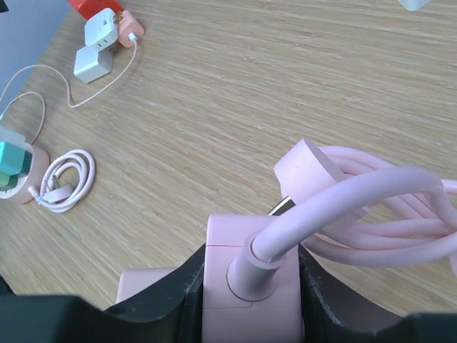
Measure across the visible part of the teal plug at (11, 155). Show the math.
Physical span ≈ 4.5 cm
Endpoints: (6, 173), (15, 145)
Span in pixels = √((15 - 6)² + (173 - 145)²) = 29 px
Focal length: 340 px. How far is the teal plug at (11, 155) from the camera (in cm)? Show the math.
Distance = focal length · physical span / span in pixels = 340 · 4.5 / 29 = 52.8 cm
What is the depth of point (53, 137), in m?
0.586
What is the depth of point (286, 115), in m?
0.391
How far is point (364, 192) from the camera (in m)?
0.083
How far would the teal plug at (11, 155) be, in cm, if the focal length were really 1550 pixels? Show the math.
Distance = focal length · physical span / span in pixels = 1550 · 4.5 / 29 = 240.5 cm
